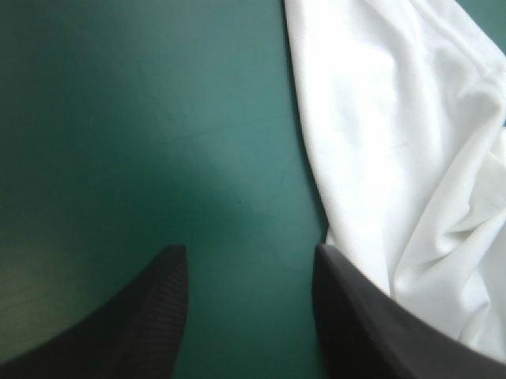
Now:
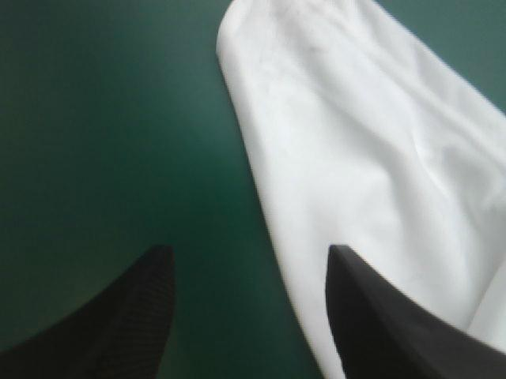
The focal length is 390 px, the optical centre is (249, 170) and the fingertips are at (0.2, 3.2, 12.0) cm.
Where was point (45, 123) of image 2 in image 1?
out of view
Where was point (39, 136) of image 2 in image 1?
out of view
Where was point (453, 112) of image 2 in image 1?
[446, 23]
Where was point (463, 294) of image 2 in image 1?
[437, 161]
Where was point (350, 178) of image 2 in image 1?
[365, 60]
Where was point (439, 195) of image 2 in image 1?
[429, 83]
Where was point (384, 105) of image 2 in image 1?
[398, 6]
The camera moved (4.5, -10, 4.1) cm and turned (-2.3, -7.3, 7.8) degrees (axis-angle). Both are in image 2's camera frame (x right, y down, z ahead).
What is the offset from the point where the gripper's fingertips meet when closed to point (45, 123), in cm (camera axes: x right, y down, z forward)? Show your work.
Match in image 1: out of view, so can't triangulate
Depth by eye ≈ 20.8 cm
Right of the camera = (x − centre x) × depth / focal length = (45 − 249) × 20.8 / 390 = -10.9 cm
Down from the camera = (y − centre y) × depth / focal length = (123 − 170) × 20.8 / 390 = -2.5 cm
Offset = (right, down, depth) − fingertips = (-10.9, -2.5, 20.8) − (0.2, 3.2, 12.0) = (-11.1, -5.7, 8.8) cm
Between the fingers? no
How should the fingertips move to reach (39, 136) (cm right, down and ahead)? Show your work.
Match in image 1: out of view, so can't triangulate
Depth by eye ≈ 20.8 cm
Right of the camera ≈ -11.1 cm
Down from the camera ≈ -1.7 cm
Offset = (right, down, depth) − fingertips = (-11.1, -1.7, 20.8) − (0.2, 3.2, 12.0) = (-11.3, -4.9, 8.8) cm
Between the fingers? no
